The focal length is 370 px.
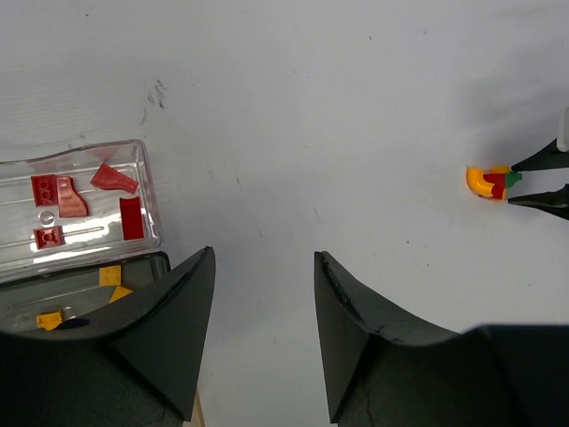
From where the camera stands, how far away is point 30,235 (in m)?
0.28

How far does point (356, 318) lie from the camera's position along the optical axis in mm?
81

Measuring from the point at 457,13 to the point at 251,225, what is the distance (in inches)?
14.86

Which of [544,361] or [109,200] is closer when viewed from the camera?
[544,361]

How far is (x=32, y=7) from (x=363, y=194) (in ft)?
1.12

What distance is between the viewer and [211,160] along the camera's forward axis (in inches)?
13.31

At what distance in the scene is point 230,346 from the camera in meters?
0.34

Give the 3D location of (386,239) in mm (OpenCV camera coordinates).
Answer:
(114, 29, 412)

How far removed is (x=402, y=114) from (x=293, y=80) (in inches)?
5.50

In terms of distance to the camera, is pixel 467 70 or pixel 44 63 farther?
pixel 467 70

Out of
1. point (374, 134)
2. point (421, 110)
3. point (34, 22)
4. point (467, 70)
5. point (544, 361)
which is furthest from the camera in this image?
point (467, 70)

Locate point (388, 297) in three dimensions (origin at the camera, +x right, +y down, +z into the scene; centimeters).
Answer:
(11.7, 9.4, 41.3)

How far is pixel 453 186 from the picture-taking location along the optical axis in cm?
45.3

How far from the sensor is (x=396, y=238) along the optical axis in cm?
41.8

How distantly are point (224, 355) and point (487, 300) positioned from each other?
0.34m

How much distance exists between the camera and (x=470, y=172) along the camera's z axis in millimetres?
455

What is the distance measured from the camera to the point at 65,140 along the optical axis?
0.29 m

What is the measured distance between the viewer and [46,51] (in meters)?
0.29

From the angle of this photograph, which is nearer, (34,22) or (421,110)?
(34,22)

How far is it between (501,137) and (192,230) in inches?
16.50

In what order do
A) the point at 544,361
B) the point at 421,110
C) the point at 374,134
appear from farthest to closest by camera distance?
1. the point at 421,110
2. the point at 374,134
3. the point at 544,361

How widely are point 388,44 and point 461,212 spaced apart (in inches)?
8.67

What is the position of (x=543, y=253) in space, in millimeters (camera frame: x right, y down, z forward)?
(364, 56, 517)
